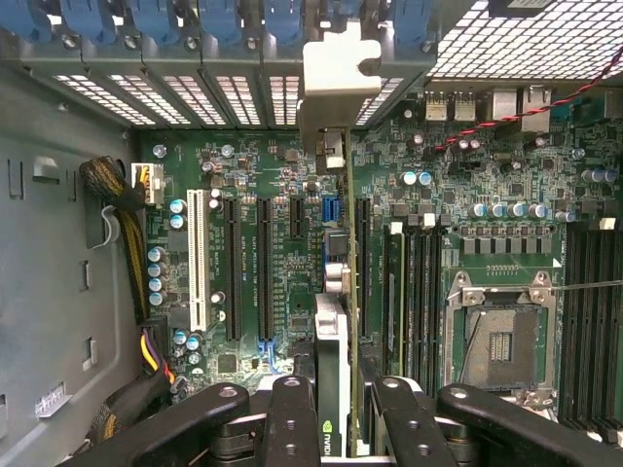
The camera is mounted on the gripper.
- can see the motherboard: true
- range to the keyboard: no keyboard in view
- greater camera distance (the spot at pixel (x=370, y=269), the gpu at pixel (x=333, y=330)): the spot at pixel (x=370, y=269)
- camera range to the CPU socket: 25.6 centimetres
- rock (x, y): not in this picture
